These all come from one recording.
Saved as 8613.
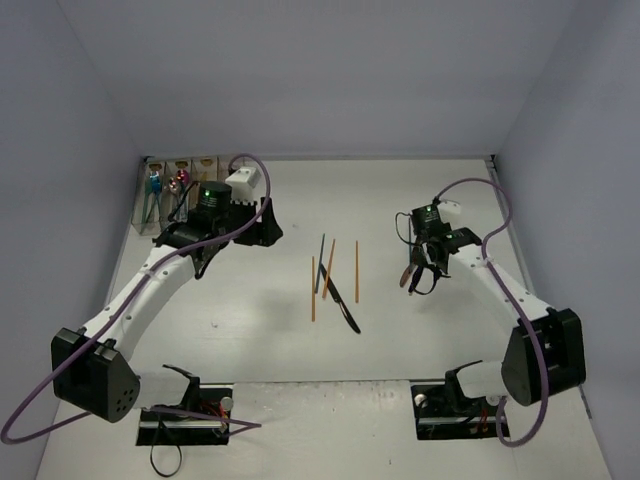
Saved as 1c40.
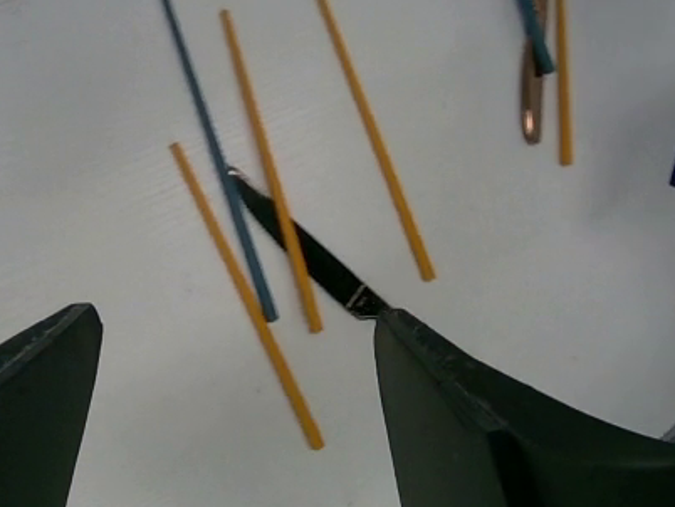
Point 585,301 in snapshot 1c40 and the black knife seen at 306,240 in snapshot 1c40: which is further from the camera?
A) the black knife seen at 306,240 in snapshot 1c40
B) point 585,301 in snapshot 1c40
B
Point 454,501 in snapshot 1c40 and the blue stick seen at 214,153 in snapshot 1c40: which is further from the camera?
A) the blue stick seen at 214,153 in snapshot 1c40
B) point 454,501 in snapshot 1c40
A
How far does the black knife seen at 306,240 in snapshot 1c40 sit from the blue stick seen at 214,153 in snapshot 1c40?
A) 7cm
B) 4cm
A
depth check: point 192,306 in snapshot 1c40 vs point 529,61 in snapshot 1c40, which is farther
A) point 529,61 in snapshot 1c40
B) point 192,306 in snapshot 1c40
A
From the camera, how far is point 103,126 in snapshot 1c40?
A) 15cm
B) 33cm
B
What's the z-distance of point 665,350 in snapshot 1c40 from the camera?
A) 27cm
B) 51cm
B
